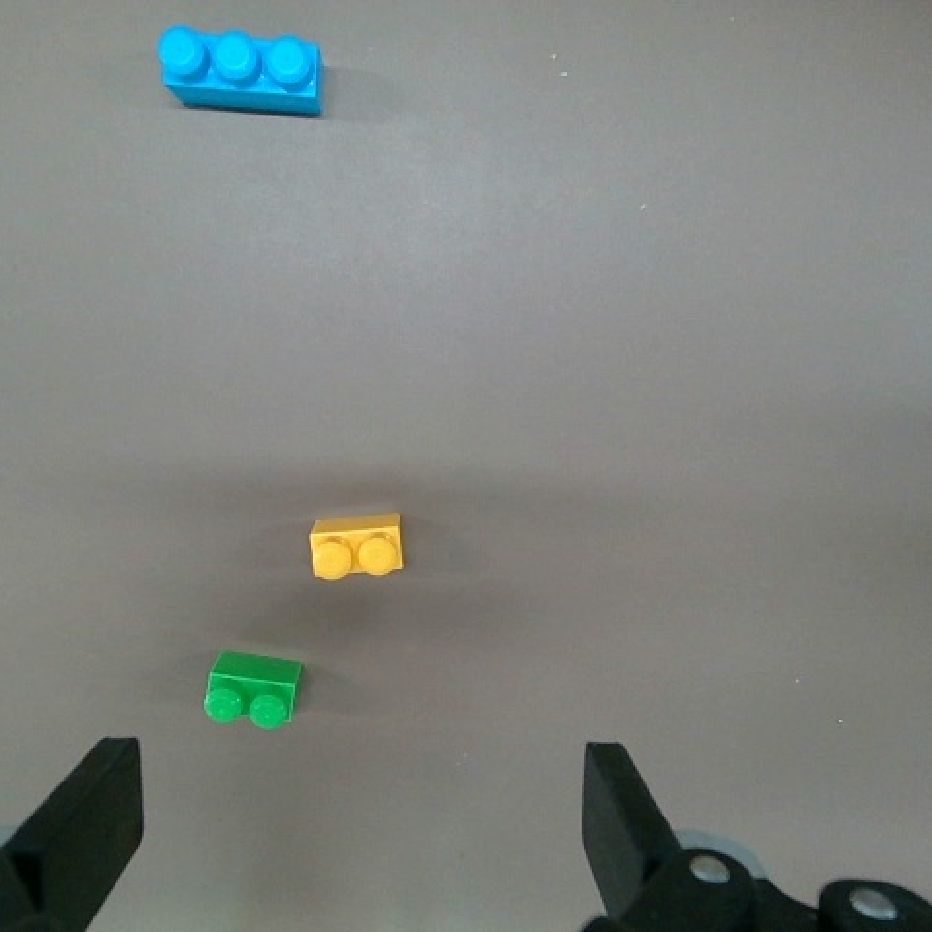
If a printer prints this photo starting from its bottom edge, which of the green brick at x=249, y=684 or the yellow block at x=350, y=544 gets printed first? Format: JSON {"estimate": "the green brick"}
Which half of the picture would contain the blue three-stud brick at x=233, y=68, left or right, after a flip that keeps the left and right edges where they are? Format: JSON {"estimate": "left"}
